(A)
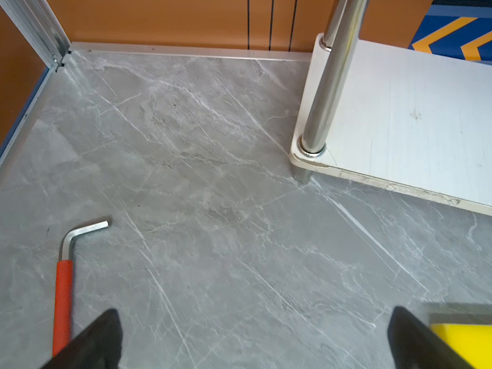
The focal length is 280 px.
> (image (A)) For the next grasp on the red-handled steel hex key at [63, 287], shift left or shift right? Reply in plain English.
For alignment with the red-handled steel hex key at [63, 287], the direction of travel is left.
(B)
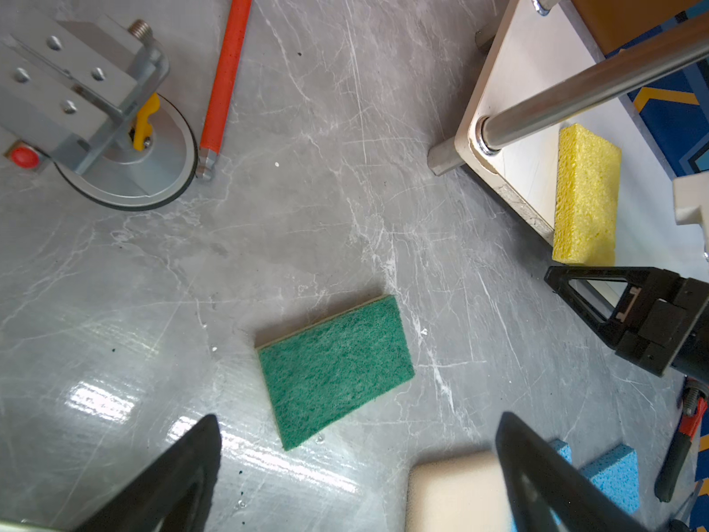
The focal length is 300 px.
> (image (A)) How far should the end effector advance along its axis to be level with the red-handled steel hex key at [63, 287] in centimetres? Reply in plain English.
Along the gripper's pointing direction, the red-handled steel hex key at [63, 287] lies ahead of the fingertips by 13.0 cm.
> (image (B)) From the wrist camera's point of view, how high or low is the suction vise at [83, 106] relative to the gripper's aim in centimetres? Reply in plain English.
In the tool frame, the up-or-down offset from the tool line to the suction vise at [83, 106] is 8.6 cm up.
